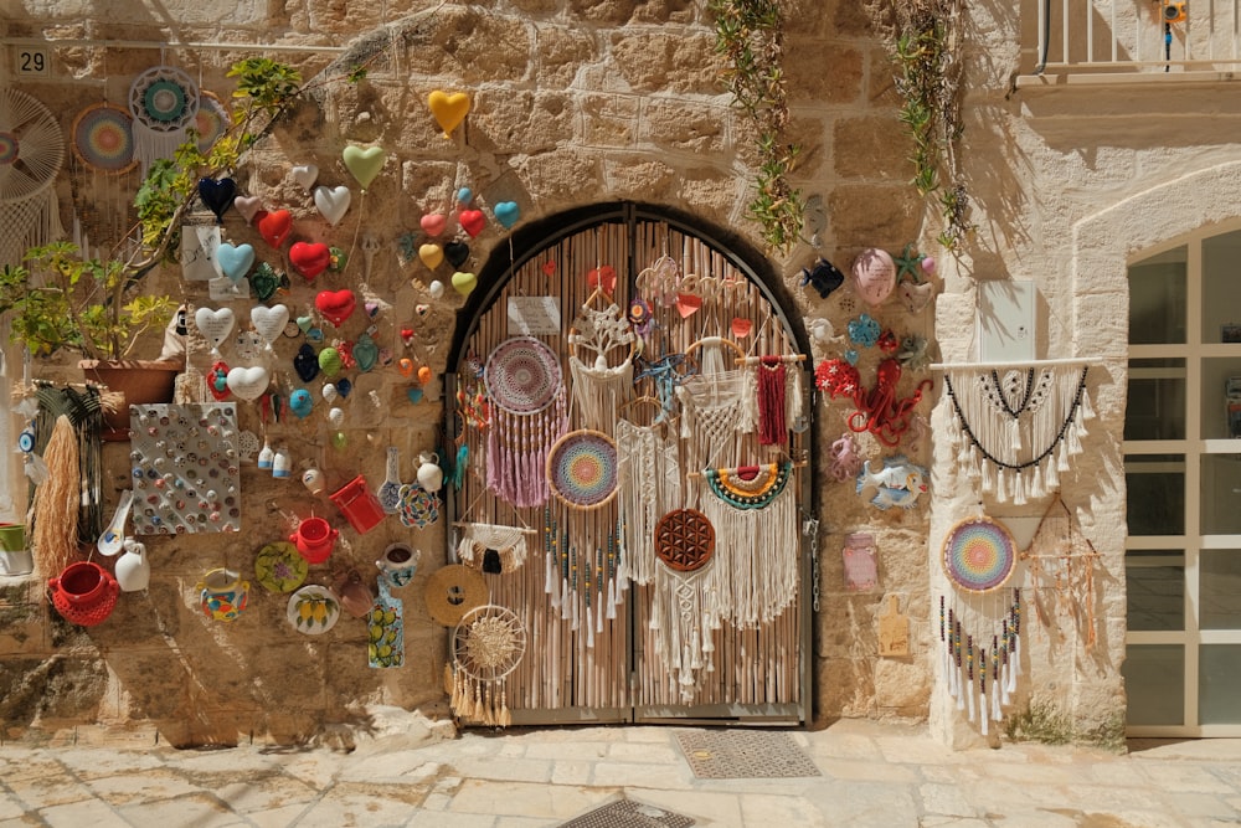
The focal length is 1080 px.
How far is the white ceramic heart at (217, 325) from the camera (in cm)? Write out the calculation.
Edges: (211, 308), (211, 348)
Actual size: about 15.5 cm
Apparent size = 348 - 308 = 40 px
Depth = focal length * actual size / apparent size = 1080 * 15.5 / 40 = 418.5 cm
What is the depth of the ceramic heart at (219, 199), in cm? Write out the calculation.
Edges: (219, 178), (219, 222)
Actual size: about 17.1 cm
Apparent size = 222 - 178 = 44 px
Depth = focal length * actual size / apparent size = 1080 * 17.1 / 44 = 419.7 cm
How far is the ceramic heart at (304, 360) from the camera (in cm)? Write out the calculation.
Edges: (307, 342), (307, 383)
Actual size: about 16.0 cm
Apparent size = 383 - 342 = 41 px
Depth = focal length * actual size / apparent size = 1080 * 16.0 / 41 = 421.5 cm
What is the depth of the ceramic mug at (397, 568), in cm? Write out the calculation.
Edges: (398, 542), (398, 588)
Actual size: about 18.4 cm
Apparent size = 588 - 542 = 46 px
Depth = focal length * actual size / apparent size = 1080 * 18.4 / 46 = 432.0 cm
